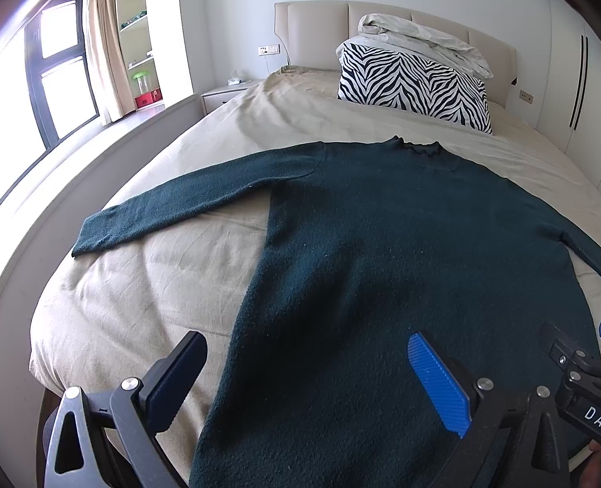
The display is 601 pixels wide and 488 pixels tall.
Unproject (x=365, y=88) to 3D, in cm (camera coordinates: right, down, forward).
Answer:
(22.6, -56.5, 72.9)

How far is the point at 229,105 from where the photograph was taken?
774 millimetres

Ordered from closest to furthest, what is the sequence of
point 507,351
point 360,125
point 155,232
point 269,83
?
point 507,351
point 155,232
point 360,125
point 269,83

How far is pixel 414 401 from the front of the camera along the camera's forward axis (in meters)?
0.14

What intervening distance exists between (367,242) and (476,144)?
22.69 inches

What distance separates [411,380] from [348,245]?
15.0 cm

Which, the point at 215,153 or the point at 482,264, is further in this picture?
the point at 215,153

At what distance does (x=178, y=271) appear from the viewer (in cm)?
24.3

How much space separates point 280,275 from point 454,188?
0.32m

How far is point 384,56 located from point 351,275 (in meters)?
0.87

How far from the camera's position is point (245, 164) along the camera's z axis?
0.39 m

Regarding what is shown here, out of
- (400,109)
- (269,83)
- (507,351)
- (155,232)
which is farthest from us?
(269,83)

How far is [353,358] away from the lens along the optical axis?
0.572 feet

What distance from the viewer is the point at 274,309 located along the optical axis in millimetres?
205

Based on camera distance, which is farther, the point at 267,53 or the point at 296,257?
the point at 267,53

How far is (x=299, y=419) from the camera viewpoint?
0.467ft

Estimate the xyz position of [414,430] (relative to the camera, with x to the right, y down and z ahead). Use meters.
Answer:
(0.083, 0.136, 0.126)

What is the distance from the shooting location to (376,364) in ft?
0.55

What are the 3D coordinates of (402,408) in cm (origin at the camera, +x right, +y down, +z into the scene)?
(7.7, 12.3, 14.1)

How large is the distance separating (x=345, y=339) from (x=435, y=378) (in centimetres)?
11.6

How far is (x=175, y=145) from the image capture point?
519 mm

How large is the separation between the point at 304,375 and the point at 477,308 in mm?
182
